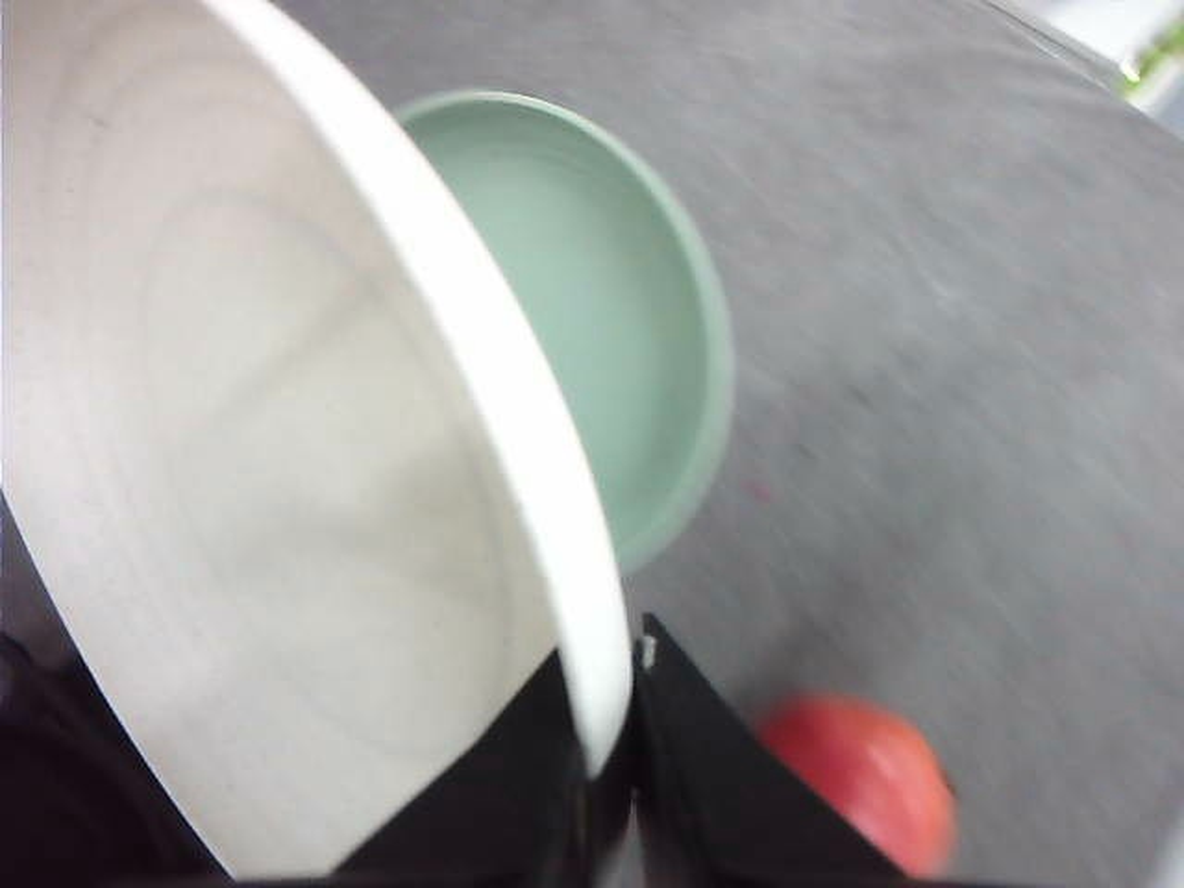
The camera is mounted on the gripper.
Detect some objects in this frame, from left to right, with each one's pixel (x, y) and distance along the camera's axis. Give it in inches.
- light green bowl: [616, 285], 12.7 in
- red apple: [875, 768], 12.3 in

